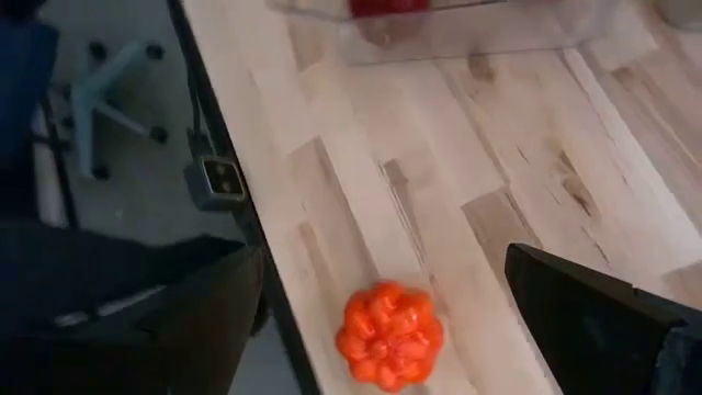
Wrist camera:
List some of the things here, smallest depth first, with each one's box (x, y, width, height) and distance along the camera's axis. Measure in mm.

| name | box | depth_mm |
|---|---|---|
| red object | [337, 282, 106, 111] | 251 |
| black desk control box | [184, 156, 64, 56] | 330 |
| office chair base | [60, 42, 108, 138] | 1608 |

